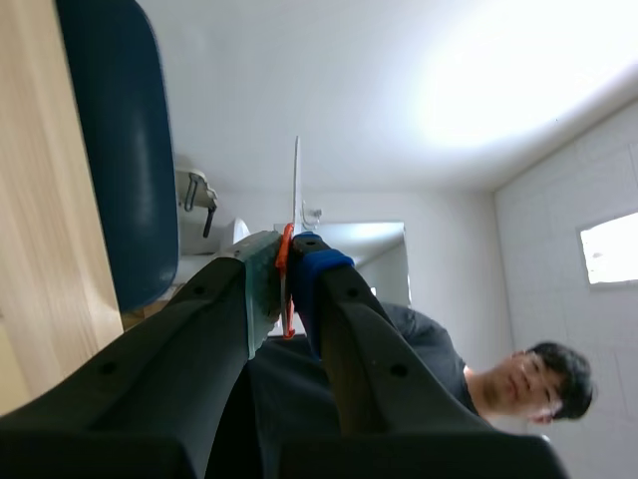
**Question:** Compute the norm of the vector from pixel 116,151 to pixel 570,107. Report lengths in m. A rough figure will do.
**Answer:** 1.9

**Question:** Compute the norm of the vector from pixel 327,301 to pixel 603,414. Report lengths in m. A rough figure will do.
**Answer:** 2.4

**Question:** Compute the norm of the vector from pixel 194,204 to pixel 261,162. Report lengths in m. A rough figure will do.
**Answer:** 0.5

